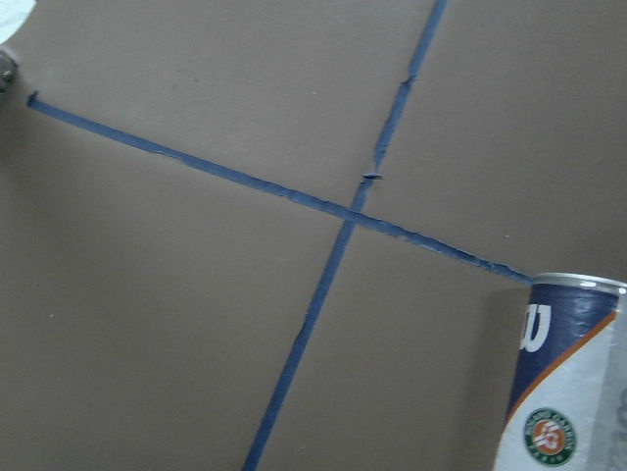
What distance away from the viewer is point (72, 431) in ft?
1.216

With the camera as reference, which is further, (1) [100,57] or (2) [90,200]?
(1) [100,57]

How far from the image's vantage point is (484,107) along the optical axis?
37.6 centimetres

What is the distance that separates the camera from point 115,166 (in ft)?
1.365

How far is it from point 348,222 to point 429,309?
0.307 feet

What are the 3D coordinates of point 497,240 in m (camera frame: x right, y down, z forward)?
(0.141, 0.002, 0.351)

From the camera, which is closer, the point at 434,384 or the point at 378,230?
the point at 434,384

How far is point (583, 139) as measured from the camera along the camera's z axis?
35.8 cm

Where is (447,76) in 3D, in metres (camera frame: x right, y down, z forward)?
(0.113, -0.137, 0.387)

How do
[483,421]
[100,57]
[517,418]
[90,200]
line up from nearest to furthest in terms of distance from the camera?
[517,418] < [483,421] < [90,200] < [100,57]

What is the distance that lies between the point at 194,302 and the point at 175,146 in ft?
0.466

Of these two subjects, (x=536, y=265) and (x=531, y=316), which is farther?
(x=536, y=265)

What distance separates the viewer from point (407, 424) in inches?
13.13

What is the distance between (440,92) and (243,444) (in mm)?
324

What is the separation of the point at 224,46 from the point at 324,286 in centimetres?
24.4

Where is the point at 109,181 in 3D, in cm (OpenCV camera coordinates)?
(-18.6, -5.2, 41.4)

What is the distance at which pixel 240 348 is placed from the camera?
0.364 meters

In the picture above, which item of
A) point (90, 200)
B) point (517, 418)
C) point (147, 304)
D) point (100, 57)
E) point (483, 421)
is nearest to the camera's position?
point (517, 418)

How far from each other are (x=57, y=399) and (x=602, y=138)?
489 millimetres

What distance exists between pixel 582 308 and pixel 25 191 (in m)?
0.470

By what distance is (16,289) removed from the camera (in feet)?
1.329

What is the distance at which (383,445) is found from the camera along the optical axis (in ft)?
1.093

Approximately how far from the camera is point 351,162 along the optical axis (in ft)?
1.256
